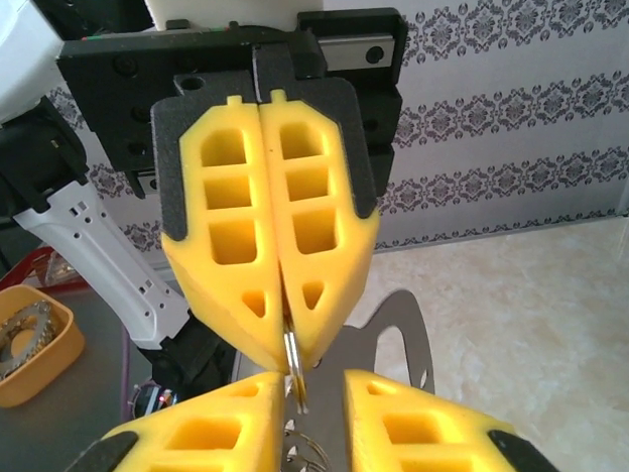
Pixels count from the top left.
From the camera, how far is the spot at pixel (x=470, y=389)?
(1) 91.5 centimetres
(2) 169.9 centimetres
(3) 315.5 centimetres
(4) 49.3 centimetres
4
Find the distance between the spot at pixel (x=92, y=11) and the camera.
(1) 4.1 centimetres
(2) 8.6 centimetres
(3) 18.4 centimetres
3
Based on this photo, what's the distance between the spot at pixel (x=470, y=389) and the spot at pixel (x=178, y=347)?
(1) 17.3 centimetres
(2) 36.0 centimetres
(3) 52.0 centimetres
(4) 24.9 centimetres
2
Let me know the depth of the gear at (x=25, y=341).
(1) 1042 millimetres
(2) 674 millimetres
2
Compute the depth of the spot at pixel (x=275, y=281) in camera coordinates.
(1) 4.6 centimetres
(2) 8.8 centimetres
2
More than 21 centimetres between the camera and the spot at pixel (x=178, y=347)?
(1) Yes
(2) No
1
